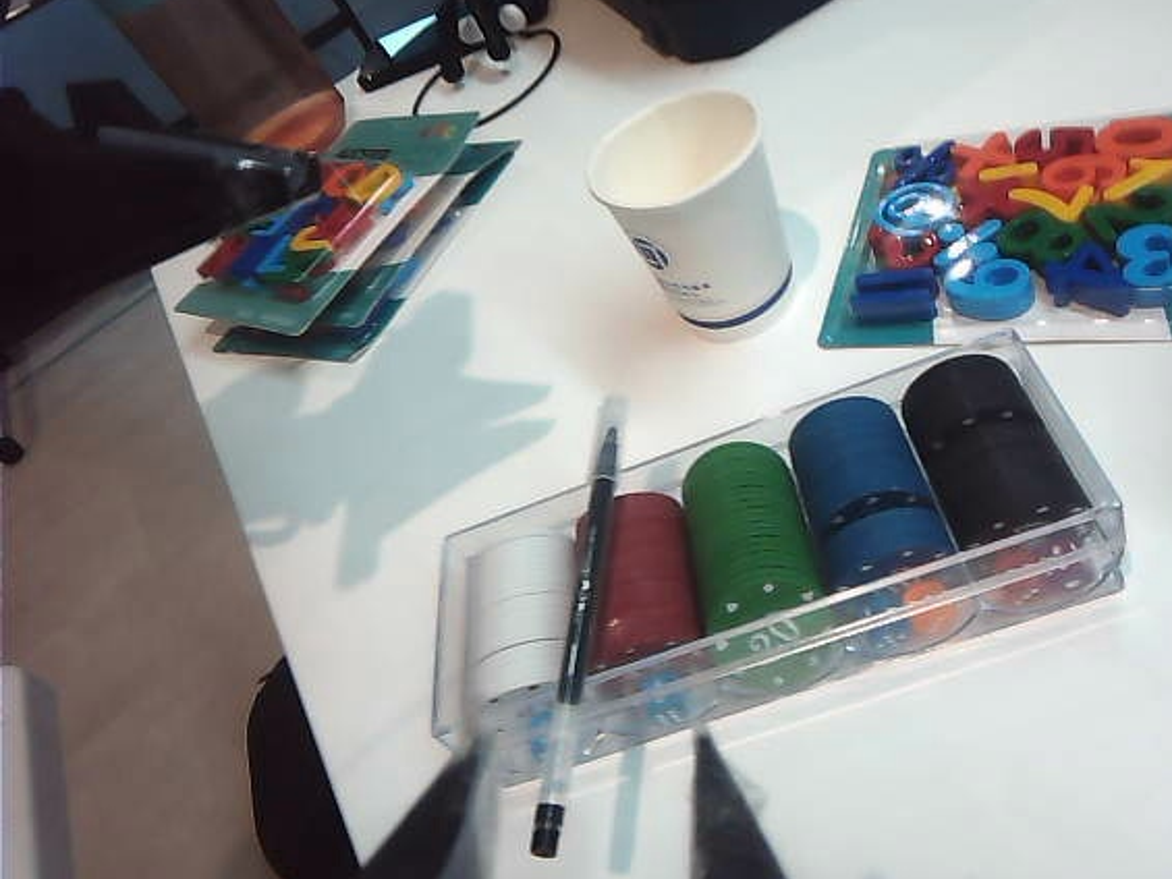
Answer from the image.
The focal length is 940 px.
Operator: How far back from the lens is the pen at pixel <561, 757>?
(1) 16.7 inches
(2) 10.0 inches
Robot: 2
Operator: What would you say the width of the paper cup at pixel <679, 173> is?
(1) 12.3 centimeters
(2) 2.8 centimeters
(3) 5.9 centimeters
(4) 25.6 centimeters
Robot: 3
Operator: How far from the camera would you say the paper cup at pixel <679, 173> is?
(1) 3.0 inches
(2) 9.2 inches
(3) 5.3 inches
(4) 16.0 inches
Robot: 4
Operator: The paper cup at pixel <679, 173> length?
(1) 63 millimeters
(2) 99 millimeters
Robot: 2
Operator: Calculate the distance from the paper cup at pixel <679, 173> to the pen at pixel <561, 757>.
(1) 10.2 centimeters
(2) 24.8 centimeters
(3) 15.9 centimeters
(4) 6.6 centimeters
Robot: 2
